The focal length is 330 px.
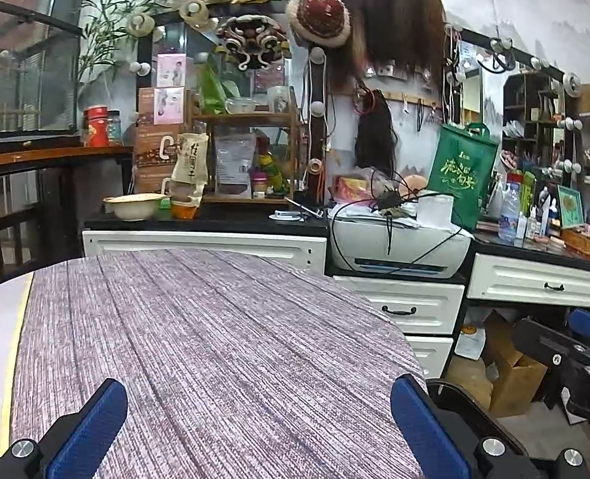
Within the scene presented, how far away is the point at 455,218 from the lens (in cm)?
98.6

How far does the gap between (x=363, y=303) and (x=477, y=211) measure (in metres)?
0.693

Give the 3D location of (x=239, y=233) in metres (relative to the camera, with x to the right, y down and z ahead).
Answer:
(-0.156, -0.018, 0.922)

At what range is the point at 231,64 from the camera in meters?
1.114

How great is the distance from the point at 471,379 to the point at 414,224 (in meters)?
0.671

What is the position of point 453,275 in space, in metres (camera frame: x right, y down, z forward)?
(0.504, 0.096, 0.950)

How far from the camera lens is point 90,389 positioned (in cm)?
26.1

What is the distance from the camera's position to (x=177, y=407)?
0.261 m

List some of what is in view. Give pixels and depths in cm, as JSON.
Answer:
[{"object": "printer", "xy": [400, 245], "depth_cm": 86.3}, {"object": "grey-purple woven cloth", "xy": [205, 462], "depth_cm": 20.3}, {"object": "bench", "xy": [237, 382], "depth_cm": 30.8}, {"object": "green bag", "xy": [464, 176], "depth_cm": 95.2}, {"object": "bowl", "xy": [132, 205], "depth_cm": 91.1}]

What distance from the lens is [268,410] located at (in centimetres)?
27.2

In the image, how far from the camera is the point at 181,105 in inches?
43.16

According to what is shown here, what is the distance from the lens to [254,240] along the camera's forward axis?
2.990 feet

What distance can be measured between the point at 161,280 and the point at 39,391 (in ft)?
1.103

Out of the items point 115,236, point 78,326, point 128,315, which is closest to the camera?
point 78,326

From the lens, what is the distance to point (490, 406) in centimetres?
107.8

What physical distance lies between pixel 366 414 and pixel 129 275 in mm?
507

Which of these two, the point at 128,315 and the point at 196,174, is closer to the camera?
the point at 128,315

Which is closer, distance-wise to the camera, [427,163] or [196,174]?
[196,174]
